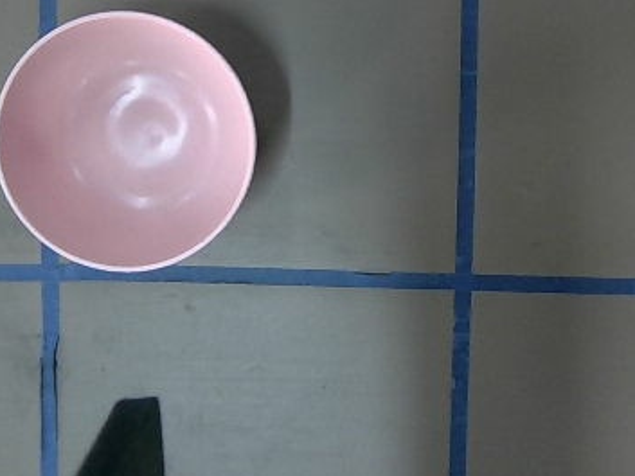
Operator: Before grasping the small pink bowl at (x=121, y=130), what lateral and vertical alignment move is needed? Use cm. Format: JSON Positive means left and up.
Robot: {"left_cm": 14.1, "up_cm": 1.4}
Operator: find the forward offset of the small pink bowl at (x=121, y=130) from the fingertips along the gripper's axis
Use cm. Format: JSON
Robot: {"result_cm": 31.4}
